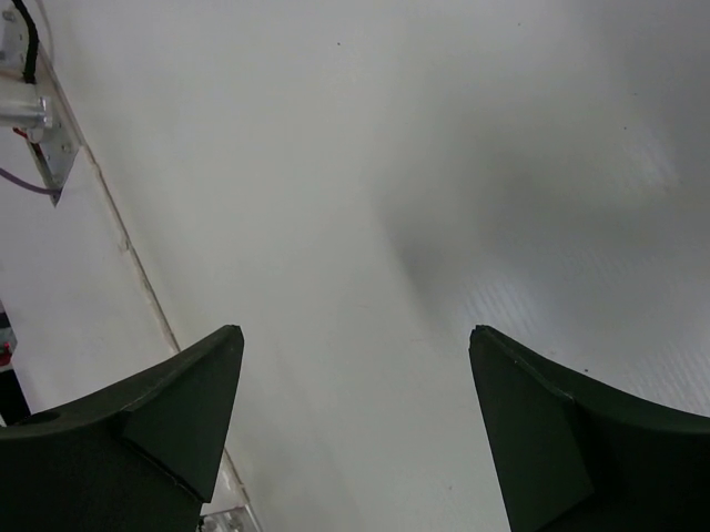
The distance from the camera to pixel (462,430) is 25.2 cm.
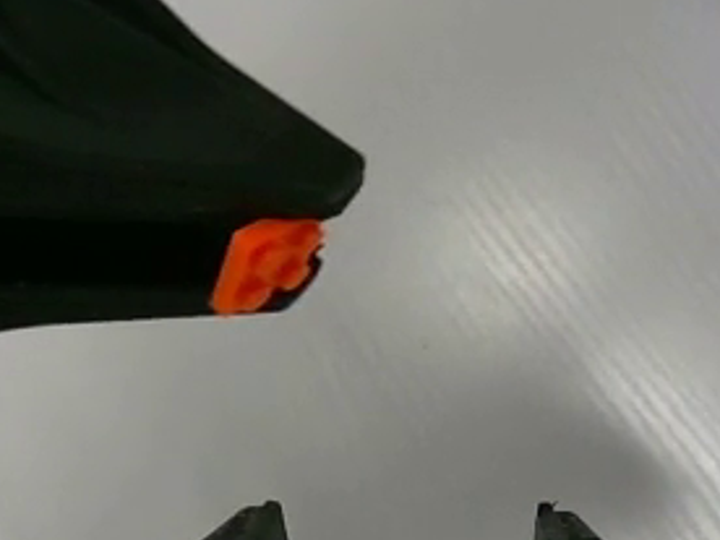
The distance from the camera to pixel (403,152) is 35.7 cm.
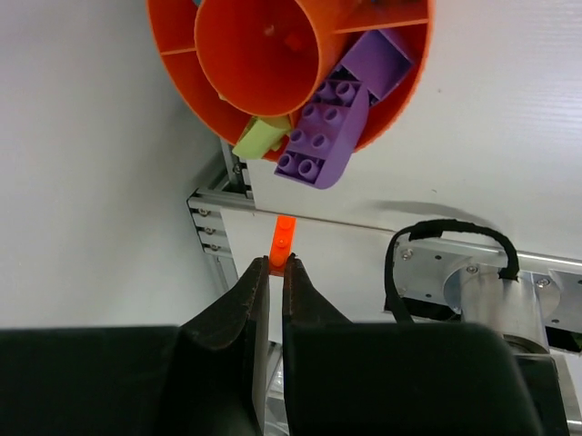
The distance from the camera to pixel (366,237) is 36.1 cm.
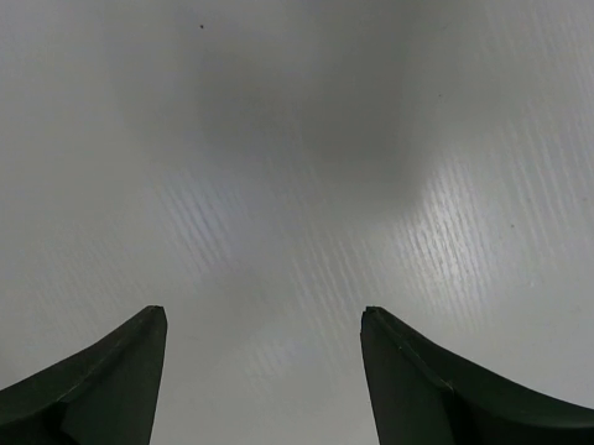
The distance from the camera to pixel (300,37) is 20.2 cm.
